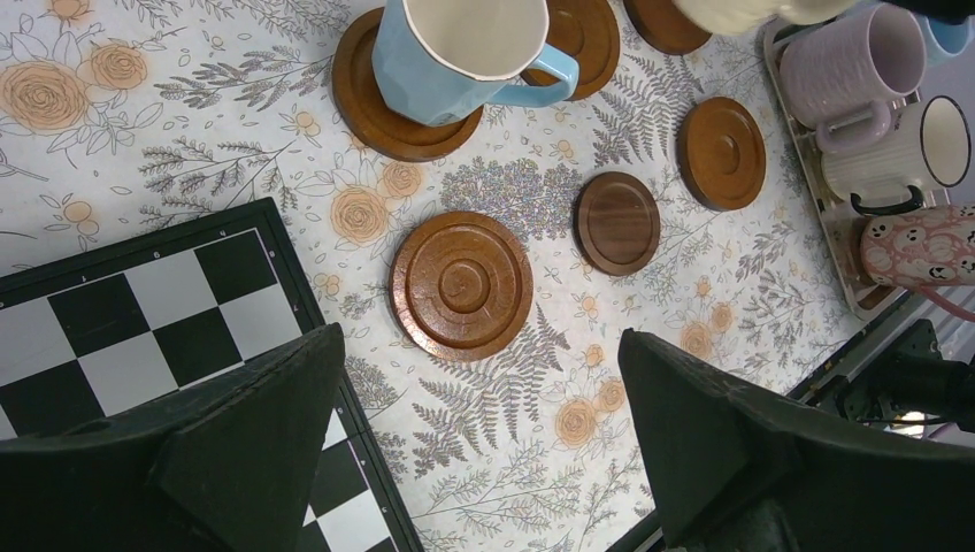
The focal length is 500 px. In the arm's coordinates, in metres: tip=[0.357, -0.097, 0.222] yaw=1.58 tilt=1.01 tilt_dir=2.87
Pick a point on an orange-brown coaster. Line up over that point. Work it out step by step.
Orange-brown coaster: pixel (461, 269)
Where the gripper would land: (364, 331)
Error right in the image ~ 0.067 m
Error up in the image ~ 0.044 m
Image right, in the arm's axes = (cos(yaw), sin(yaw)) = (cos(1.58), sin(1.58)) = (-0.009, 1.000)
Image up, in the arm's axes = (-sin(yaw), cos(yaw)) = (-1.000, -0.009)
Move = error right * image right + error up * image up = 0.067 * (-0.009, 1.000) + 0.044 * (-1.000, -0.009) = (-0.045, 0.067) m
New position = tip + move = (0.357, -0.097) + (-0.045, 0.067) = (0.312, -0.030) m
Distance to move = sqrt((-0.045)**2 + 0.067**2) = 0.081 m
Lined up before moving (within 0.02 m)? 0.081 >= 0.02, so no
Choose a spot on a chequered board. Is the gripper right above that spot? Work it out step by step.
Chequered board: pixel (123, 328)
Where the gripper would land: (364, 331)
Error right in the image ~ -0.134 m
Error up in the image ~ 0.002 m
Image right, in the arm's axes = (cos(yaw), sin(yaw)) = (cos(1.58), sin(1.58)) = (-0.009, 1.000)
Image up, in the arm's axes = (-sin(yaw), cos(yaw)) = (-1.000, -0.009)
Move = error right * image right + error up * image up = -0.134 * (-0.009, 1.000) + 0.002 * (-1.000, -0.009) = (-0.001, -0.134) m
New position = tip + move = (0.357, -0.097) + (-0.001, -0.134) = (0.356, -0.231) m
Distance to move = sqrt((-0.001)**2 + (-0.134)**2) = 0.134 m
Lined up (within 0.02 m)? 0.134 >= 0.02, so no
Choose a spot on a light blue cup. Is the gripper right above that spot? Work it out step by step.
Light blue cup: pixel (455, 45)
Where the gripper would land: (364, 331)
Error right in the image ~ 0.041 m
Error up in the image ~ 0.181 m
Image right, in the arm's axes = (cos(yaw), sin(yaw)) = (cos(1.58), sin(1.58)) = (-0.009, 1.000)
Image up, in the arm's axes = (-sin(yaw), cos(yaw)) = (-1.000, -0.009)
Move = error right * image right + error up * image up = 0.041 * (-0.009, 1.000) + 0.181 * (-1.000, -0.009) = (-0.181, 0.039) m
New position = tip + move = (0.357, -0.097) + (-0.181, 0.039) = (0.176, -0.058) m
Distance to move = sqrt((-0.181)**2 + 0.039**2) = 0.185 m
Lined up (within 0.02 m)? 0.185 >= 0.02, so no
